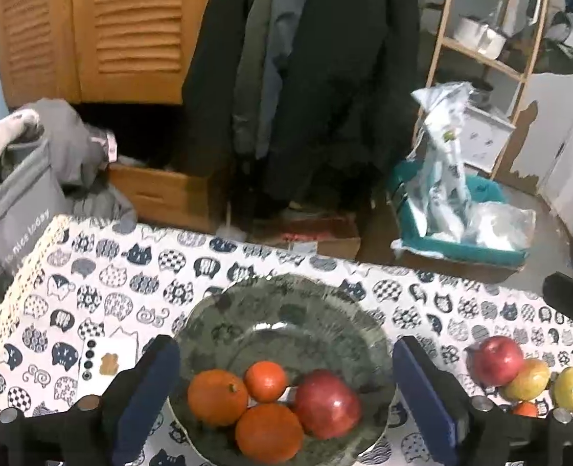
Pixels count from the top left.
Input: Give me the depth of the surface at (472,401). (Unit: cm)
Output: About 6.9 cm.
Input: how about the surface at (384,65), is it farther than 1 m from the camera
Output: No.
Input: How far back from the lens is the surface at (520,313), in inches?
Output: About 17.0 in.
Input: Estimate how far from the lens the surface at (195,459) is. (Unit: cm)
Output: About 25.8 cm.
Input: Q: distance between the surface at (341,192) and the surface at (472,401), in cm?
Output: About 77.7 cm.
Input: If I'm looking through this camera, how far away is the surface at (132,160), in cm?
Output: About 86.1 cm.
